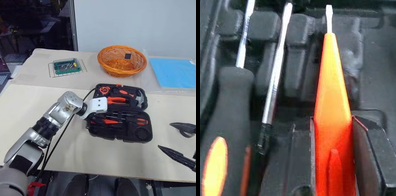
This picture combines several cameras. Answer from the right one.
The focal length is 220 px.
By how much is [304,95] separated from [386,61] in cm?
5.3

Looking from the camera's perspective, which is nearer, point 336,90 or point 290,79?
point 336,90

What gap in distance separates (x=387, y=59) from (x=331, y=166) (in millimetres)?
76

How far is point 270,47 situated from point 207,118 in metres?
0.049

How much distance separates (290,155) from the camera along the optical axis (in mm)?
68

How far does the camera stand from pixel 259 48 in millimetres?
126

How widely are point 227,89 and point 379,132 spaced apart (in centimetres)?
7.5

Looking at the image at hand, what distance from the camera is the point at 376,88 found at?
0.122 meters

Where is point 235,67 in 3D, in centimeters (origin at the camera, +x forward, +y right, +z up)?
(11.7, -3.2, 1.5)

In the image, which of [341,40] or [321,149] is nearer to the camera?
[321,149]

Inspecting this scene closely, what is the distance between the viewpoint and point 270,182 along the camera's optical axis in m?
0.060

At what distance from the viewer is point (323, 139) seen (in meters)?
0.086

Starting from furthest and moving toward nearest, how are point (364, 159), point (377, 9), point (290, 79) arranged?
point (377, 9) > point (290, 79) > point (364, 159)

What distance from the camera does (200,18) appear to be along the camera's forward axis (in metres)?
0.127

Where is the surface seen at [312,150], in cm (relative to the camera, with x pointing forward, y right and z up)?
(6.9, 0.5, -1.7)

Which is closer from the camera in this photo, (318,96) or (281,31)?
(318,96)

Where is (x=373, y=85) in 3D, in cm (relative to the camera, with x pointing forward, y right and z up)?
(12.2, 4.3, 0.7)

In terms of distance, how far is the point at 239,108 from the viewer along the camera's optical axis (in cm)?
10.8

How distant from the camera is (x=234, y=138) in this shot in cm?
10.1

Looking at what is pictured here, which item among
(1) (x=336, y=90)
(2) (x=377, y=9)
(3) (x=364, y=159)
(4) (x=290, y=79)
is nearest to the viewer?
(3) (x=364, y=159)

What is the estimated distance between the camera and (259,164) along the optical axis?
0.352ft

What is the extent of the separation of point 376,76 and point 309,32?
0.147ft
